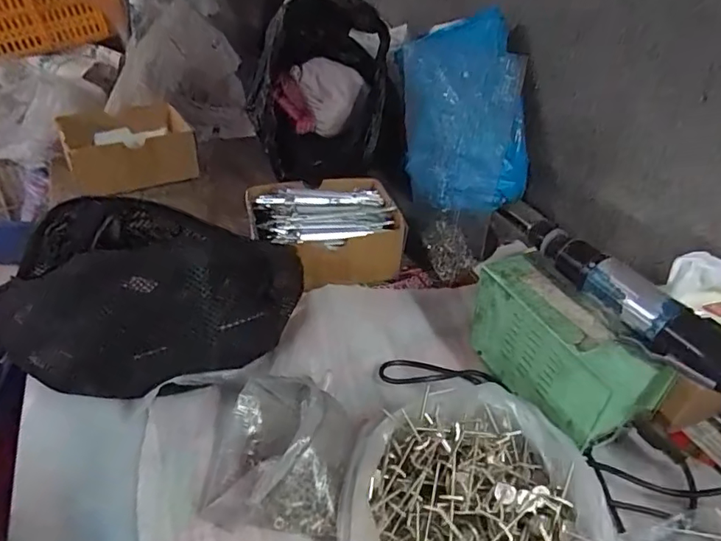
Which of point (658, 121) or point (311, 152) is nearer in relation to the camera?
point (658, 121)

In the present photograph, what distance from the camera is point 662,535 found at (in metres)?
0.35

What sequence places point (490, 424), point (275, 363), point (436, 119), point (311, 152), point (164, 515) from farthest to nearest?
1. point (311, 152)
2. point (436, 119)
3. point (275, 363)
4. point (490, 424)
5. point (164, 515)

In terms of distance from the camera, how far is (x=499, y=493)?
1.172 feet

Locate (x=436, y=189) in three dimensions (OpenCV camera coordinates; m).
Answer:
(0.098, -0.104, 0.668)

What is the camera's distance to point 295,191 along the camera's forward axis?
59.9cm

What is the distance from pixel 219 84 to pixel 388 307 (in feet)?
2.52

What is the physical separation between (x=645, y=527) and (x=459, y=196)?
417 millimetres

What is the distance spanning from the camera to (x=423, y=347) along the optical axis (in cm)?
50.9

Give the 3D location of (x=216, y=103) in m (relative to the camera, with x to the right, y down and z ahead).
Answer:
(-0.295, -0.345, 1.086)

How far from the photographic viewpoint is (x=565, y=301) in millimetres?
429

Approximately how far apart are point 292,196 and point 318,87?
21.4 cm

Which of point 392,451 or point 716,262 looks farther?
point 716,262

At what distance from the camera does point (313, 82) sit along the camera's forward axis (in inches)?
28.18

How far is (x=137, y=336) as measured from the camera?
1.408ft

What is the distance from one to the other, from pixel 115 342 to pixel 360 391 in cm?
20.5

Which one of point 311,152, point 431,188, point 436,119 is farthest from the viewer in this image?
point 311,152

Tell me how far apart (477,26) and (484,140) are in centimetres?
21.2

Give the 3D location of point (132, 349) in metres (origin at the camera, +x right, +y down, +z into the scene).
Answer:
(-0.185, 0.064, 0.430)

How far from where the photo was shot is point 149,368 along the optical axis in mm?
434

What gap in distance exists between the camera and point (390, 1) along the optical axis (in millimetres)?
1055

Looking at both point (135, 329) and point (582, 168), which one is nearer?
point (135, 329)

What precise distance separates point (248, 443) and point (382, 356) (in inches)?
5.72
